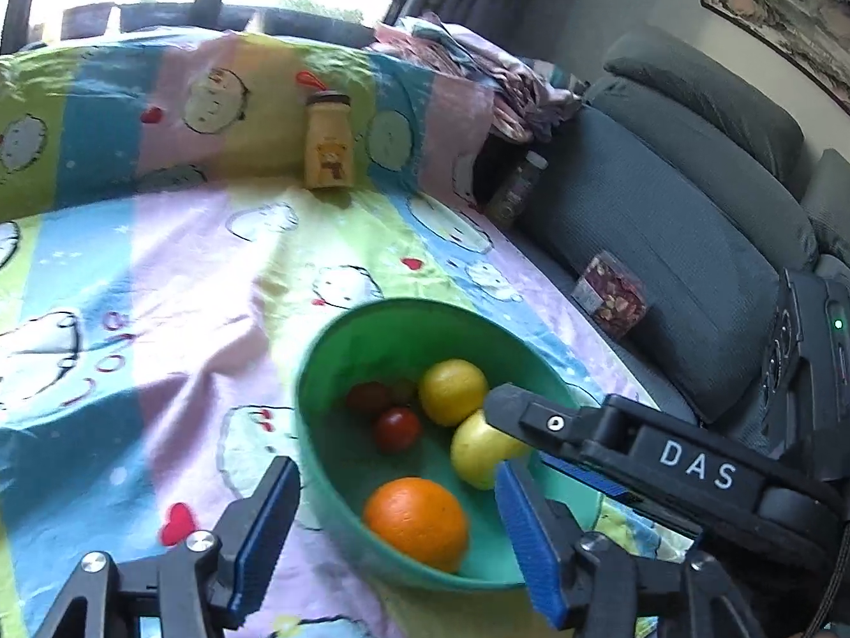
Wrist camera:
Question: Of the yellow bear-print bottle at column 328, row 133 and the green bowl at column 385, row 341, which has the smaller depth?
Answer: It's the green bowl.

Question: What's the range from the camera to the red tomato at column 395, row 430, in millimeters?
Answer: 264 millimeters.

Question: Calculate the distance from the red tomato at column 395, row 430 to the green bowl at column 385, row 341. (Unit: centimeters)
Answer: They're about 6.9 centimeters apart.

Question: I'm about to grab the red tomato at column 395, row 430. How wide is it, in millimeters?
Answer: About 34 millimeters across.

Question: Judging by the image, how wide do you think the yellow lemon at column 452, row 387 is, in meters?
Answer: 0.052 meters wide.

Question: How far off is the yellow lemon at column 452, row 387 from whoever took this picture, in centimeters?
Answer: The camera is 28.1 centimeters from the yellow lemon at column 452, row 387.

